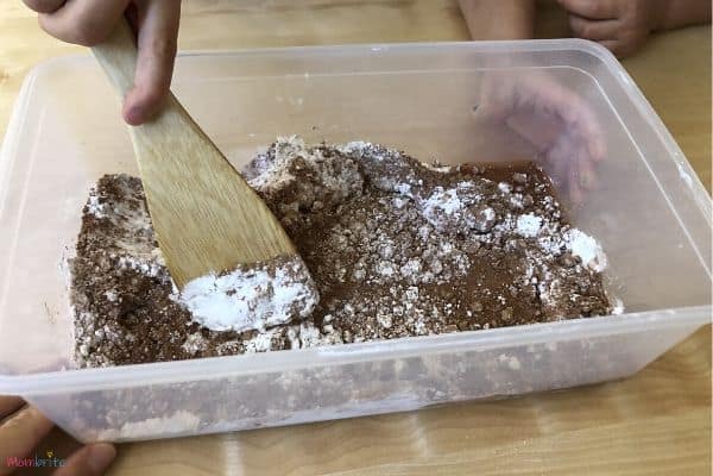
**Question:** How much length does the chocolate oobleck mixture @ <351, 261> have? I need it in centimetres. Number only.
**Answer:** 25.7

